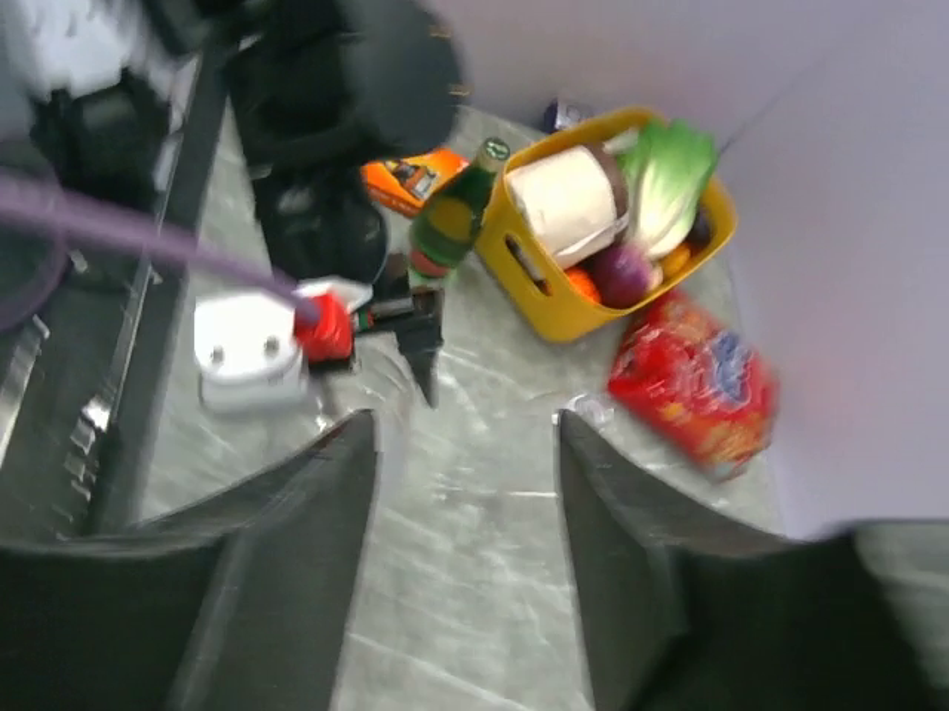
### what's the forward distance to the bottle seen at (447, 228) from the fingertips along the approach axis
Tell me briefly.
Looks like 37.7 centimetres.

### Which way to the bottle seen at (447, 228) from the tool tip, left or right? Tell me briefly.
The answer is left.

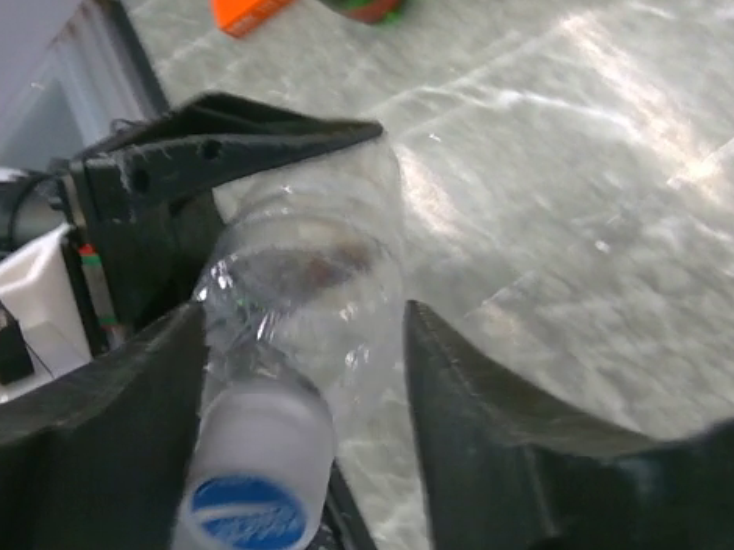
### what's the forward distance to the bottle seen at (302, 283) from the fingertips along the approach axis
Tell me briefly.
Looks like 2.1 centimetres.

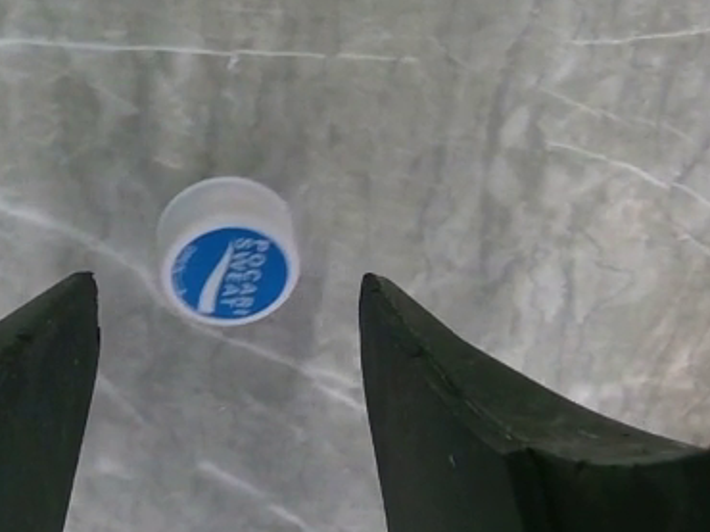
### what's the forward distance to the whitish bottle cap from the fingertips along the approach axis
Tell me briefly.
Looks like 1.0 centimetres.

